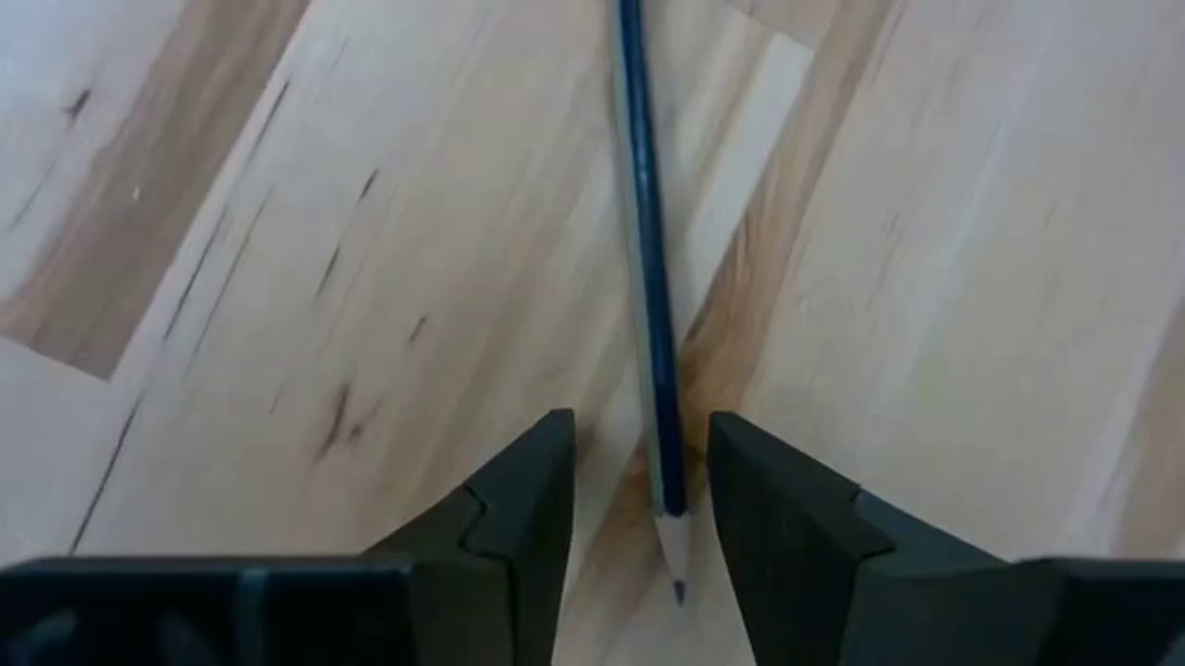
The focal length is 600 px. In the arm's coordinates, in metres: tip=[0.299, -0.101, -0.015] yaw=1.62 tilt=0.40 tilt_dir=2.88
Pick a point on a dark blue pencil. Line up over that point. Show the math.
Dark blue pencil: pixel (647, 298)
Going straight down, the gripper lands at: (651, 442)
Offset right in the picture ≈ -0.002 m
Offset up in the picture ≈ 0.026 m
Picture right, in the arm's axes = (cos(yaw), sin(yaw)) = (cos(1.62), sin(1.62)) = (-0.049, 0.999)
Picture up, in the arm's axes = (-sin(yaw), cos(yaw)) = (-0.999, -0.049)
Move = offset right × picture right + offset up × picture up = -0.002 × (-0.049, 0.999) + 0.026 × (-0.999, -0.049) = (-0.026, -0.003) m
Target = tip + move = (0.299, -0.101) + (-0.026, -0.003) = (0.273, -0.104) m
Distance to move = √((-0.026)² + (-0.003)²) = 0.026 m
Lined up to begin with (within 0.02 m)? 0.026 ≥ 0.02, so no
